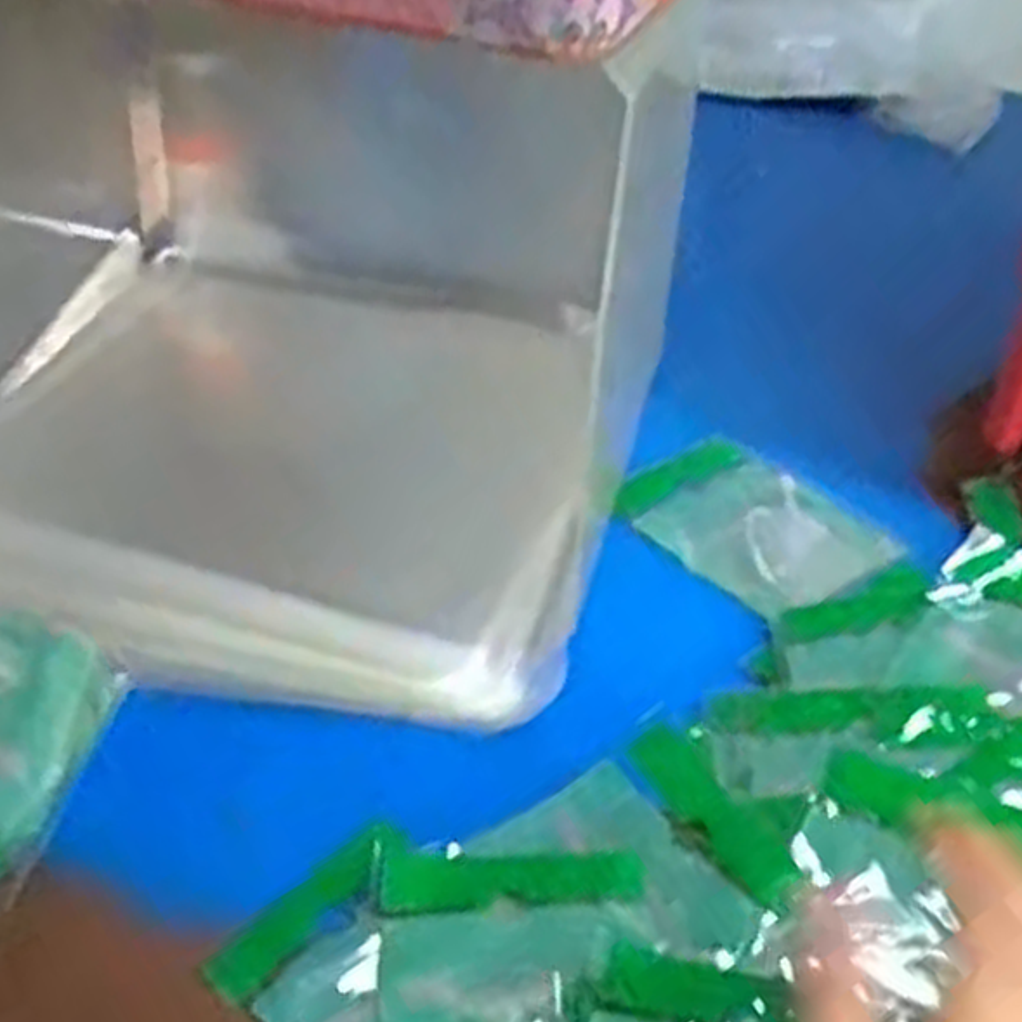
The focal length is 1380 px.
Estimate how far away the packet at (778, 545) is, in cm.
70.8
